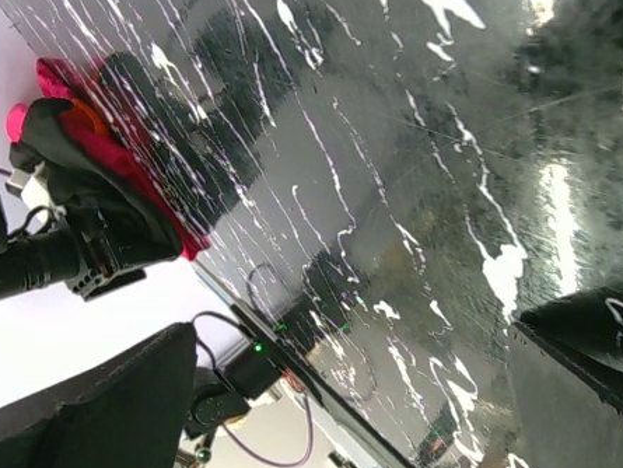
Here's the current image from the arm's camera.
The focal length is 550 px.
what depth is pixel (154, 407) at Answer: It's roughly 11.8 cm from the lens.
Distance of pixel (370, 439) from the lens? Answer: 57.9 cm, roughly.
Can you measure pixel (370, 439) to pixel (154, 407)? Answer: They're about 50.6 cm apart.
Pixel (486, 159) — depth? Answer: The camera is 11.0 cm from pixel (486, 159).
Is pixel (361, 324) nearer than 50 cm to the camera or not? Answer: yes
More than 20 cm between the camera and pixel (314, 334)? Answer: yes
